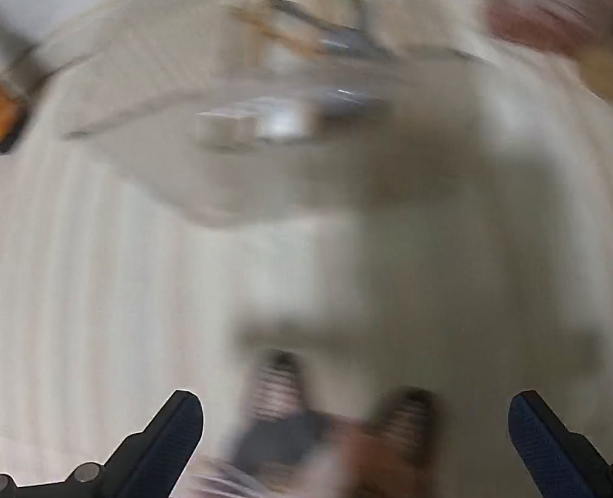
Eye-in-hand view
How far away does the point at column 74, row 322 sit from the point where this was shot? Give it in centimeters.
21.8 cm
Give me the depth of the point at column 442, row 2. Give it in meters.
0.249 m
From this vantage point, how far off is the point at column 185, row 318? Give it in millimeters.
202 mm
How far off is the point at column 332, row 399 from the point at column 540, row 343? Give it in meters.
0.111 m
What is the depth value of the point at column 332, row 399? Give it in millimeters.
172 mm
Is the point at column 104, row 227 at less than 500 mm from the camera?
Yes
